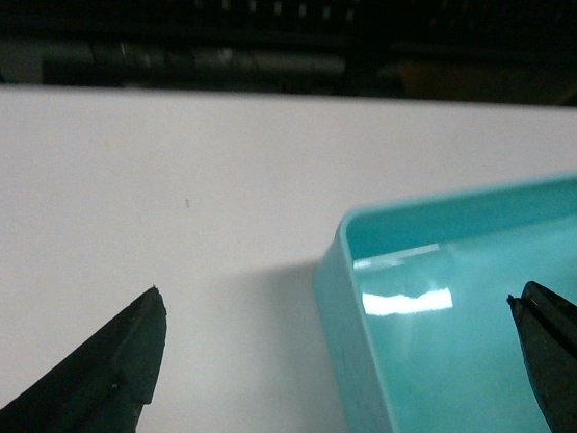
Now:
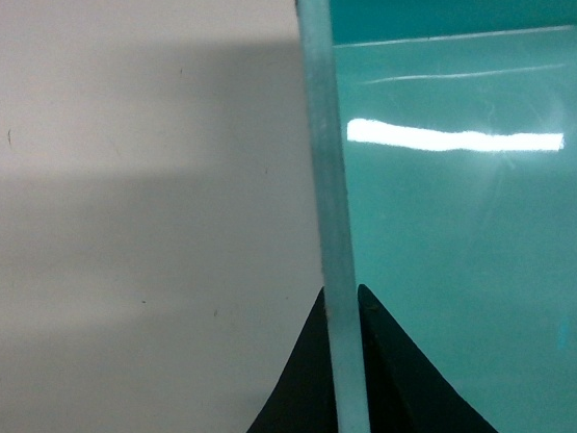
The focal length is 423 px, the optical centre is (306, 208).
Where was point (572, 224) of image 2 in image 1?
[450, 327]
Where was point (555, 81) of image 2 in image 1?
[426, 259]
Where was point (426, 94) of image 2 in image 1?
[368, 271]
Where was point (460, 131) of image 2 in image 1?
[387, 288]
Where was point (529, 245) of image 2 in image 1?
[432, 341]
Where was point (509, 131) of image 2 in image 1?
[410, 285]
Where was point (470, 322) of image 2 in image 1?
[412, 387]
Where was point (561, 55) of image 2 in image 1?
[426, 247]
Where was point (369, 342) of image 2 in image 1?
on the gripper
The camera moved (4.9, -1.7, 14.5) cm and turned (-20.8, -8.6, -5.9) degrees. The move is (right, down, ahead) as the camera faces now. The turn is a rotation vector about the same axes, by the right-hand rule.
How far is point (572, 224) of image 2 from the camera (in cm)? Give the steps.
Match in image 1: (450, 327)
Lens distortion: small
Corrected for the turn = (450, 327) rotated by (20.8, 8.6, 5.9) degrees = (512, 190)
Parallax in x = 512 - 572 = -60 px
Pixels from centre = 512 - 306 = 206 px
Depth = (focal length * move right - pixels from centre * move ahead) / parallax = (423 * 4.9 - 206 * 14.5) / (-60) = (2072.7 - 2987) / (-60) = -914.3 / (-60) = 15.2 cm
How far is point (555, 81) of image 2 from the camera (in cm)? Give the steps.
Match in image 1: (426, 259)
Lens distortion: small
Corrected for the turn = (426, 259) rotated by (20.8, 8.6, 5.9) degrees = (503, 118)
Parallax in x = 503 - 555 = -52 px
Pixels from centre = 503 - 306 = 197 px
Depth = (focal length * move right - pixels from centre * move ahead) / parallax = (423 * 4.9 - 197 * 14.5) / (-52) = (2072.7 - 2856.5) / (-52) = -783.8 / (-52) = 15.1 cm
